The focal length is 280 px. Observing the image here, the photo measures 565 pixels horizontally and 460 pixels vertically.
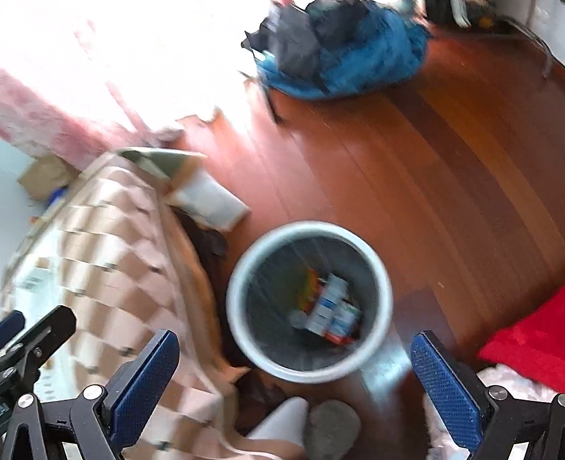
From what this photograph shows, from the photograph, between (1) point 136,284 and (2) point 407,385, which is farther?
(2) point 407,385

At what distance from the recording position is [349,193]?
2.520 ft

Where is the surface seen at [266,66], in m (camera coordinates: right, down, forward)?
(-0.059, -0.553, 0.828)

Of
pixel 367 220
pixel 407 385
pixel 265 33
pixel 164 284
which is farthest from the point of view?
pixel 265 33

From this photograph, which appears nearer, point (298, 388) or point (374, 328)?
point (374, 328)

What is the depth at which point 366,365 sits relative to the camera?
58.5 centimetres

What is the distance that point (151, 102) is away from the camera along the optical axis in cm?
91.0

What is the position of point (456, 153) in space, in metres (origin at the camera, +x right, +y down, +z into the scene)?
(0.531, -0.246, 0.718)

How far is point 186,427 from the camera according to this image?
10.29 inches

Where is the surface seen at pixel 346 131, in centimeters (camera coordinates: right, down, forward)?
(20.3, -32.0, 85.3)

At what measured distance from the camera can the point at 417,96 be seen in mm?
838

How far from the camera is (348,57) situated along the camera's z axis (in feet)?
2.457

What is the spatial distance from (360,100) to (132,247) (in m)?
0.864

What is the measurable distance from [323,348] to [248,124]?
31.76 inches

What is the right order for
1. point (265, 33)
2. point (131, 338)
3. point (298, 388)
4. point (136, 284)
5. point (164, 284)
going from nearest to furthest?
point (131, 338) < point (136, 284) < point (164, 284) < point (298, 388) < point (265, 33)

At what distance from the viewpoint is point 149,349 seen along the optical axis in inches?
3.48

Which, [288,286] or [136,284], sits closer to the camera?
[136,284]

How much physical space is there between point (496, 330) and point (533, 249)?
0.874ft

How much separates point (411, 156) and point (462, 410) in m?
0.824

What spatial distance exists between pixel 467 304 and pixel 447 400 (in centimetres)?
65.1

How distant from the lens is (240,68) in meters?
1.046

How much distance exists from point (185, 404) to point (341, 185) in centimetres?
67.3

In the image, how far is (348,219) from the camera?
73.9cm
